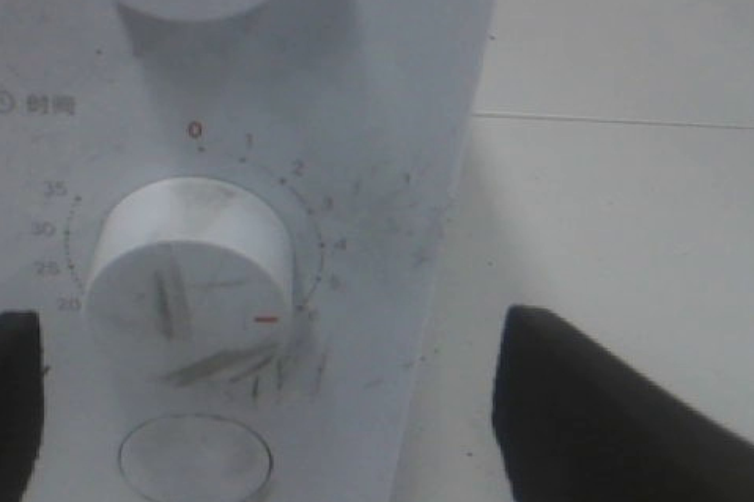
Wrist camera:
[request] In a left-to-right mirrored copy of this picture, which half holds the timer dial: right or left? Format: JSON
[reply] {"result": "right"}
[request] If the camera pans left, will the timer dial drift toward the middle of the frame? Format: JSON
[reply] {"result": "yes"}
